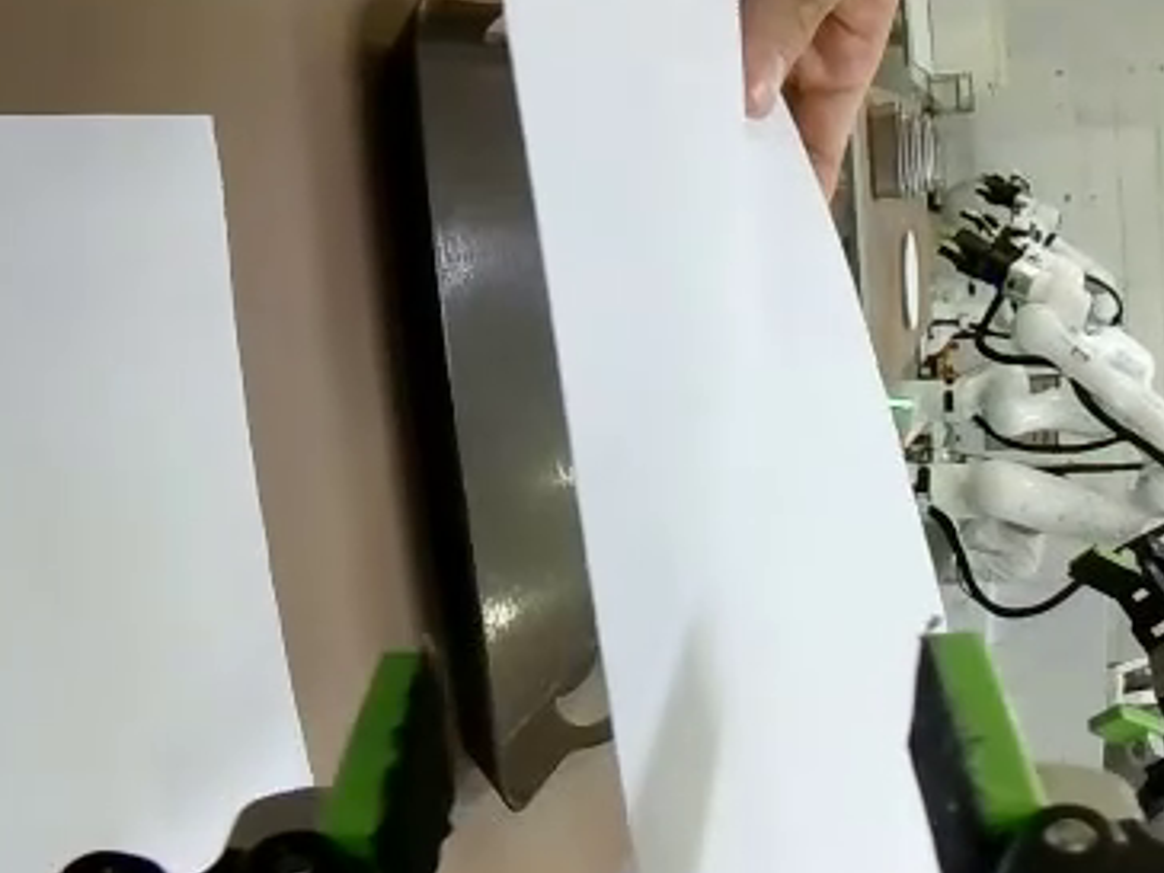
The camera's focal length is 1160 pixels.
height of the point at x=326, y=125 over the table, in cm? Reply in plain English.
Its height is 0.0 cm.
